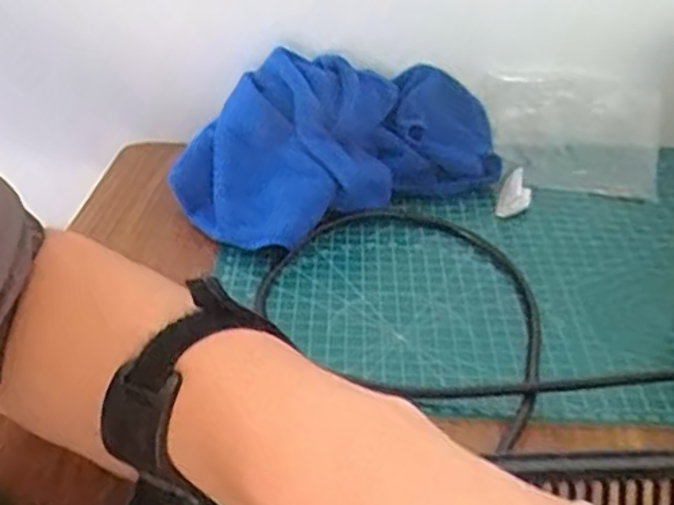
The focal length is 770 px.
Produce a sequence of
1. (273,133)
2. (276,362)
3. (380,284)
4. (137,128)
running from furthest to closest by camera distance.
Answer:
1. (137,128)
2. (273,133)
3. (380,284)
4. (276,362)

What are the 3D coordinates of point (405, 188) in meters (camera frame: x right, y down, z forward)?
(0.049, -0.046, 0.555)

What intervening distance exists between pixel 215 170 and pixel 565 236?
0.245 meters

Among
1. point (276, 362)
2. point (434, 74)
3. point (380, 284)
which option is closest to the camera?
point (276, 362)

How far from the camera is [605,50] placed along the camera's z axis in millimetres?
522

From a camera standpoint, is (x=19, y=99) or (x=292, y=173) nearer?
(x=292, y=173)

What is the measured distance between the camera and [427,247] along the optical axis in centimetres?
51.3

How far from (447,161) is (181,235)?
19.9 cm

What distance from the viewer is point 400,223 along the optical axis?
0.535 metres

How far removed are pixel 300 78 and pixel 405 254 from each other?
15.0 centimetres

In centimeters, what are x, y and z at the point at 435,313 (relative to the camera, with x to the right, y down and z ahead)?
(5.8, 3.6, 45.7)

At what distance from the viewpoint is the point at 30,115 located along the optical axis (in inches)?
27.65

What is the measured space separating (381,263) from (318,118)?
0.117 m

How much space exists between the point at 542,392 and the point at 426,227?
0.178 metres

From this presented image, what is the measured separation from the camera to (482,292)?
18.58 inches

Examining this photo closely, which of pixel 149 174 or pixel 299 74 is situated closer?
pixel 299 74

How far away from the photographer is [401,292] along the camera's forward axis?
47.4 cm

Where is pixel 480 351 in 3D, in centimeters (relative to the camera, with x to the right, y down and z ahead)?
(7.9, 5.5, 43.0)

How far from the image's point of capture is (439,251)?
19.94 inches

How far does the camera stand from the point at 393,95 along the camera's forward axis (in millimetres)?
555

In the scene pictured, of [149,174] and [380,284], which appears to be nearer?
[380,284]

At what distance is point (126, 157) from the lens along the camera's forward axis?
636 mm

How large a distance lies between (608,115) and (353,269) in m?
0.242
